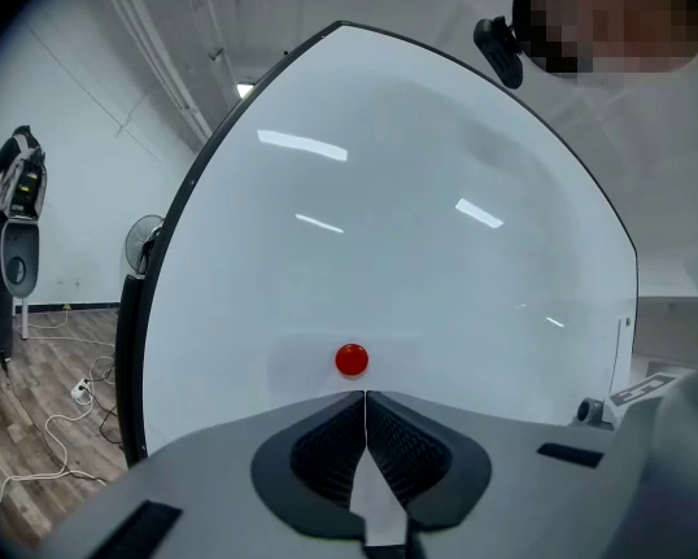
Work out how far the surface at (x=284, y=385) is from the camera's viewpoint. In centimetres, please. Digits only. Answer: 16.6
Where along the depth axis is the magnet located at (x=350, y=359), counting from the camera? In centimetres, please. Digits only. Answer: 17.2
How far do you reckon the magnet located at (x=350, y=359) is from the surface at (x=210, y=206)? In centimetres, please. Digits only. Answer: 20.6
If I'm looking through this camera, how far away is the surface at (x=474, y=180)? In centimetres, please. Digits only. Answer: 20.0
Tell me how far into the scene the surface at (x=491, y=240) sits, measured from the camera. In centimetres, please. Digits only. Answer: 19.4
